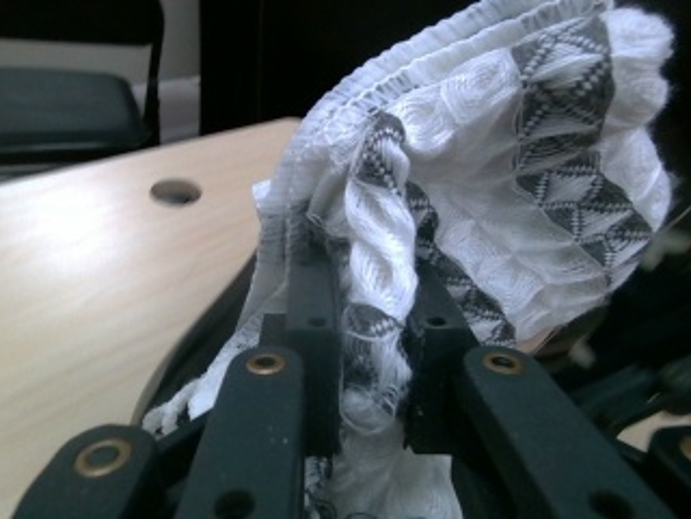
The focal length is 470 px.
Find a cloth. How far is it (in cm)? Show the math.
Pixel: (504, 184)
Edge pixels: (290, 143), (554, 328)
Size in pixels = √((554 - 290)² + (328 - 143)²) = 322 px
Physical size ≈ 7.1 cm
Depth = focal length · physical size / size in pixels = 470 · 7.1 / 322 = 10.4 cm
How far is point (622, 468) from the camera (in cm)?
5.0
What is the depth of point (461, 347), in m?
0.077
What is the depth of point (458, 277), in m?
0.102
